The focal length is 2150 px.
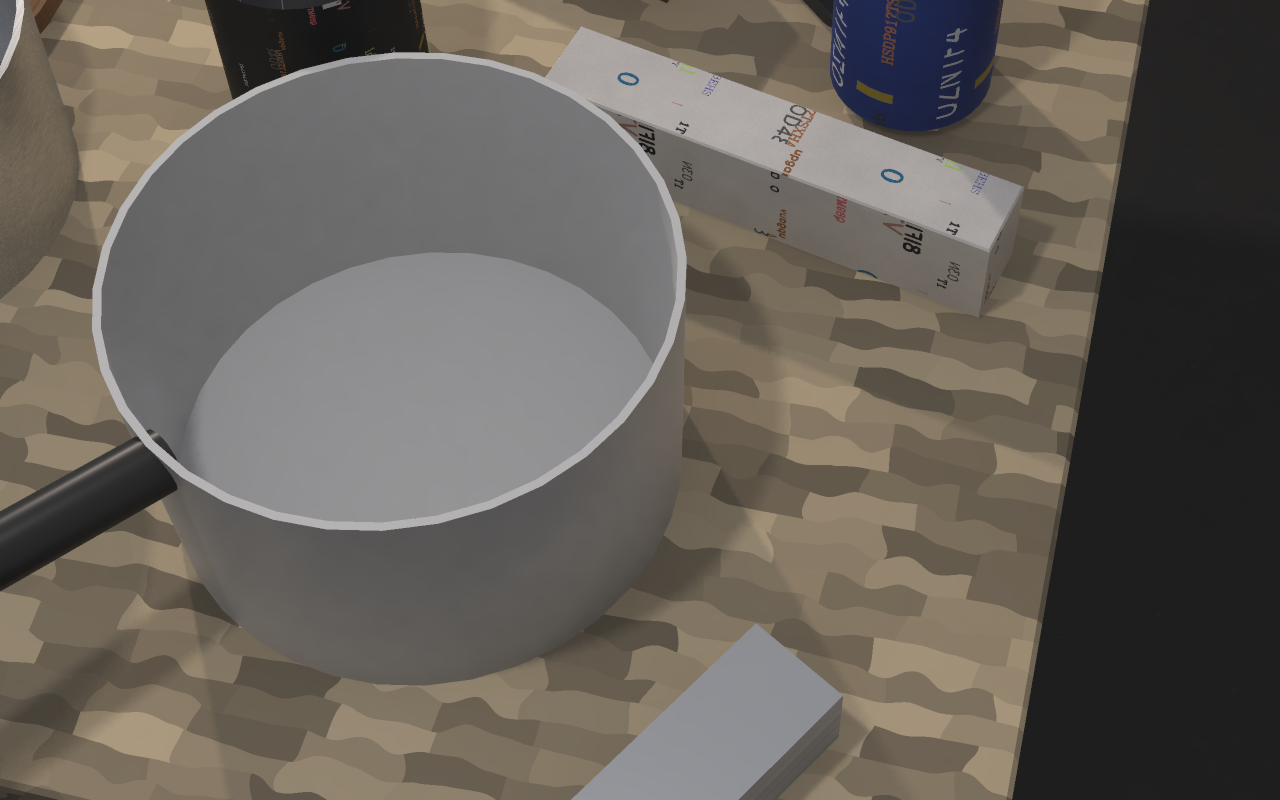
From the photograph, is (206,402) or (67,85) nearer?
(206,402)

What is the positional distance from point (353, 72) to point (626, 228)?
11.4cm

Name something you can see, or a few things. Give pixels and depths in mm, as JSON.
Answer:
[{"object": "box", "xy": [804, 174], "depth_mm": 834}]

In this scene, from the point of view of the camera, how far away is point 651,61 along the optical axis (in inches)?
34.19

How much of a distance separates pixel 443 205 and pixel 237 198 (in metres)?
0.085

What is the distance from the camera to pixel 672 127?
33.42 inches

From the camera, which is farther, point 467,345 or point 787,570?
point 467,345

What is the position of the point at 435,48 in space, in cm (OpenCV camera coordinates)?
(-8.9, -15.3, 93.5)

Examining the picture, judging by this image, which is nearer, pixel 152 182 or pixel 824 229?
pixel 152 182

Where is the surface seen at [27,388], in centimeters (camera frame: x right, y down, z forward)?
(-24.0, -0.4, 84.2)

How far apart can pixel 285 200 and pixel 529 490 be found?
0.203 metres

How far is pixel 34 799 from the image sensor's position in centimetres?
75.5

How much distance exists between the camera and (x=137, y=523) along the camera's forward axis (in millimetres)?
807

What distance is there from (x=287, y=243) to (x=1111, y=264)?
3.997ft

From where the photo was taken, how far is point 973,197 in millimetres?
825

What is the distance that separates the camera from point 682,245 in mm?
726

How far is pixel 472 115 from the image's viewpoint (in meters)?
0.798

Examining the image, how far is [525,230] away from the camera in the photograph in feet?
2.771
